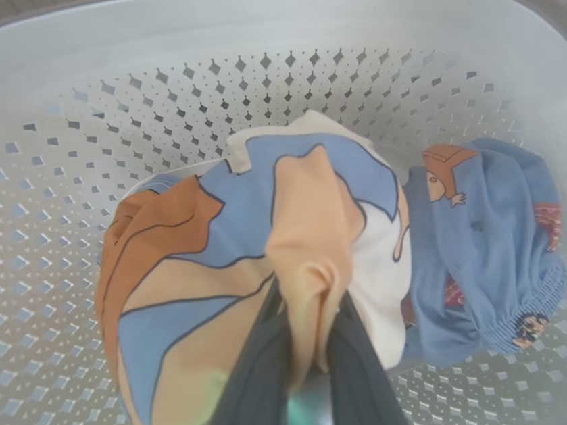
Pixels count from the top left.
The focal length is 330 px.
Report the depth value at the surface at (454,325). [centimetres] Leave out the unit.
15.6

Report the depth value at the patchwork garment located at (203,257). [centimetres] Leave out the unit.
11.2

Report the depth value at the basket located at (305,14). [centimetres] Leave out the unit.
14.9

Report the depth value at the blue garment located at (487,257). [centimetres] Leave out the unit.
13.8

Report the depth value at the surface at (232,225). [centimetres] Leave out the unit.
11.2

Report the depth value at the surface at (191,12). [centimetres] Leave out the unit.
14.2

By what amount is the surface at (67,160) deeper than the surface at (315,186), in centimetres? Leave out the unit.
8.2

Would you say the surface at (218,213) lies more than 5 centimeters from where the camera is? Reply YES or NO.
YES

